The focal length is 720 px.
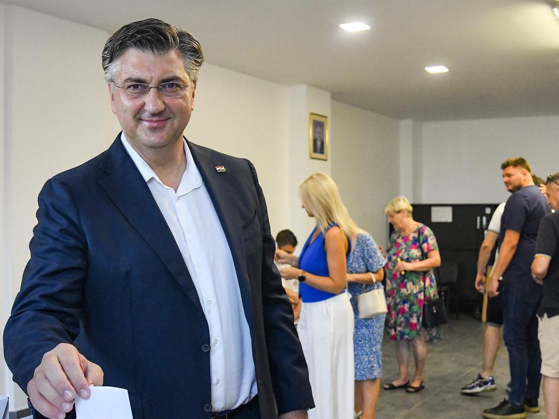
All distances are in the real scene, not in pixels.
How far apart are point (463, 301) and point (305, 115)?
421 cm

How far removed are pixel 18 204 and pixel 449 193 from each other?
29.0ft

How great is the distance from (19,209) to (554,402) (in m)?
4.00

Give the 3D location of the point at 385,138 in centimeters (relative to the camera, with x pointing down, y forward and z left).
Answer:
(-118, 1203, -176)

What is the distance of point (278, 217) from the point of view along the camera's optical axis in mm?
9134

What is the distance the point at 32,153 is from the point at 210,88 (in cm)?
265

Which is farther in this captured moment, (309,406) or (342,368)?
(342,368)

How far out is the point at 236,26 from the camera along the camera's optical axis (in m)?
6.25

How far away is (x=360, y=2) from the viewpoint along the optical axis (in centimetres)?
547

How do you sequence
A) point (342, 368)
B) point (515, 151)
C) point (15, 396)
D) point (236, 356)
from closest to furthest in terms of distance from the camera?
point (236, 356) < point (342, 368) < point (15, 396) < point (515, 151)

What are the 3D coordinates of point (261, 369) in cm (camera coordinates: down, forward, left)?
(34, 154, 4)

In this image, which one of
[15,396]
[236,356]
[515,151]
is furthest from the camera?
[515,151]

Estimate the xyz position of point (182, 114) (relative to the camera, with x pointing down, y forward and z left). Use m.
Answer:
(-0.20, 1.50, 0.20)

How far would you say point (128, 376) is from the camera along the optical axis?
1.41 m

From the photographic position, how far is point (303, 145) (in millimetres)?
9231

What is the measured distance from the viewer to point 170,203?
156 cm

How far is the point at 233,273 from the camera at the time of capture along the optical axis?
1540mm

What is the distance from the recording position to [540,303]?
516 cm

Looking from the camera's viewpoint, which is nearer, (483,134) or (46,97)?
(46,97)

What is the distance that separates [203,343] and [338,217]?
2.86 meters

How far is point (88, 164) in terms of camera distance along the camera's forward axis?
1.51 m

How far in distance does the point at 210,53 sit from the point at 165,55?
19.6 feet

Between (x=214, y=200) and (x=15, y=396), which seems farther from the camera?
(x=15, y=396)
